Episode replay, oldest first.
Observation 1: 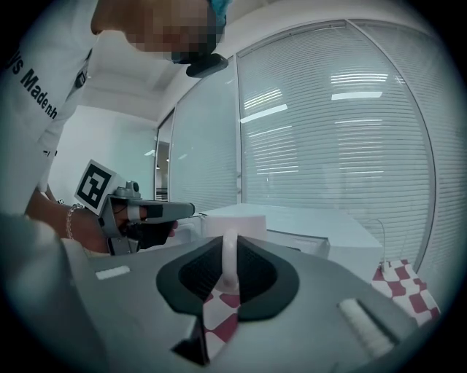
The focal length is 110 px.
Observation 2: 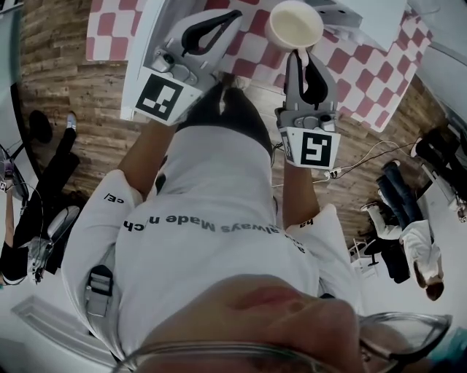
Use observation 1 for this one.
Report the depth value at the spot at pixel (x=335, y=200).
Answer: 40.8 centimetres
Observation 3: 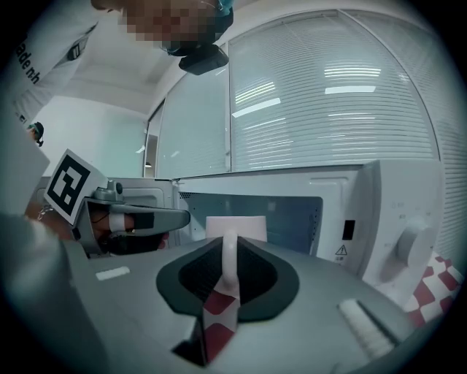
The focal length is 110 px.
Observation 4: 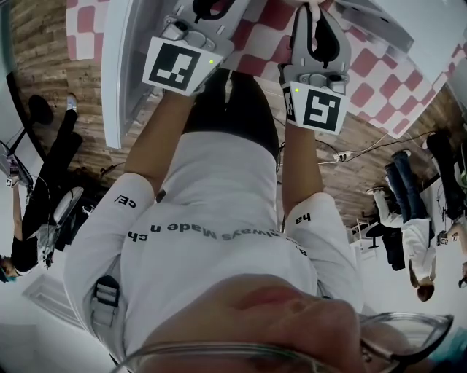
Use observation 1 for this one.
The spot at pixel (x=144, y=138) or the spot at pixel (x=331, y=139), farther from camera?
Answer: the spot at pixel (x=144, y=138)
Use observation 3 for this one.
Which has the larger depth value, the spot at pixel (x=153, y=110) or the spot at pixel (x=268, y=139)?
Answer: the spot at pixel (x=153, y=110)
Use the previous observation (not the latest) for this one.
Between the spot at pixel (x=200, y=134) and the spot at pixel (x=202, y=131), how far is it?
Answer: 3.3 centimetres
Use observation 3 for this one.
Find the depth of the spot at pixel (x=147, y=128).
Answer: 198.0 centimetres
